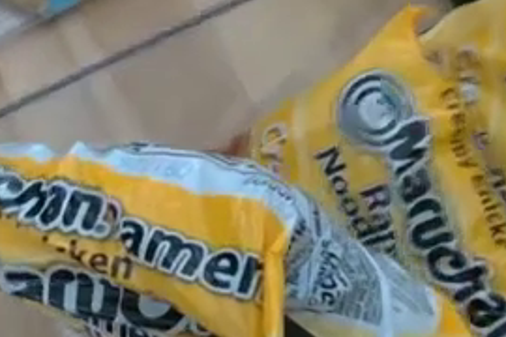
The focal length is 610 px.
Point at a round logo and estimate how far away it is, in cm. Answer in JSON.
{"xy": [373, 100], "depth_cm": 17.0}
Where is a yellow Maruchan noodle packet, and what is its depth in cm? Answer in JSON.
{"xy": [370, 139], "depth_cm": 17.0}
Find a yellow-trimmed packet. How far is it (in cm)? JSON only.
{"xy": [152, 240], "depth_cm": 10.0}
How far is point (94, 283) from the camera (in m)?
0.104
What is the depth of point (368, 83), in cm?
17.1
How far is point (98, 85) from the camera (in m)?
0.265
